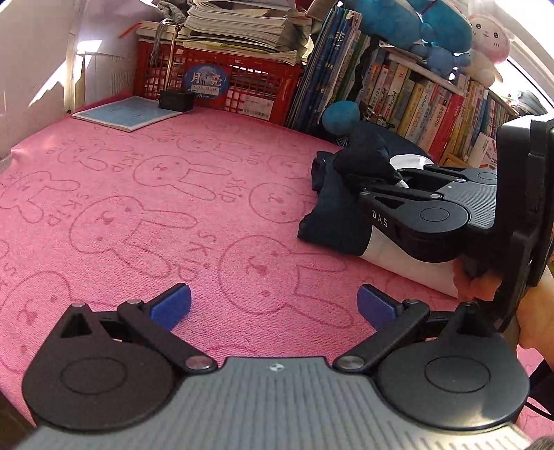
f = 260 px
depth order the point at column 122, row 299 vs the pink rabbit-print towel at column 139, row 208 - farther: the pink rabbit-print towel at column 139, row 208
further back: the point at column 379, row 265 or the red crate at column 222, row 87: the red crate at column 222, row 87
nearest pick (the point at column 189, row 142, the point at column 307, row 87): the point at column 189, row 142
